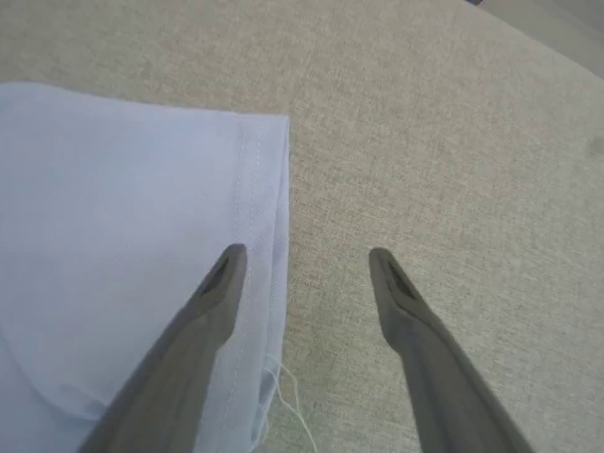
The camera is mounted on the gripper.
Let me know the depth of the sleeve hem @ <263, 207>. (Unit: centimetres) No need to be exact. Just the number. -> 14
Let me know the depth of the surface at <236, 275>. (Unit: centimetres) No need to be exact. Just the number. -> 9
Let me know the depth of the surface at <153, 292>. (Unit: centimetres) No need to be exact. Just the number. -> 12
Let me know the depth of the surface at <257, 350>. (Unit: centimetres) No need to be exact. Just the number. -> 13
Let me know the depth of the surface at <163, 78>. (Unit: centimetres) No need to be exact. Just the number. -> 14
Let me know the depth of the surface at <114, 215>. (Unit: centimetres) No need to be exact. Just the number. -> 12
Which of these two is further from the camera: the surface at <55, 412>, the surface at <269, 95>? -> surface at <269, 95>
